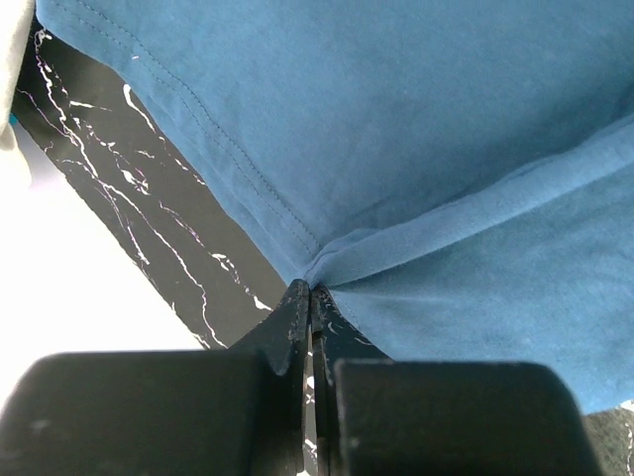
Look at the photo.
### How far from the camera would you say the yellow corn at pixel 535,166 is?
no yellow corn in this image

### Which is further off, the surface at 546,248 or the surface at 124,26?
the surface at 124,26

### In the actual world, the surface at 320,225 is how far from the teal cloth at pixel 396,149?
around 4.9 cm

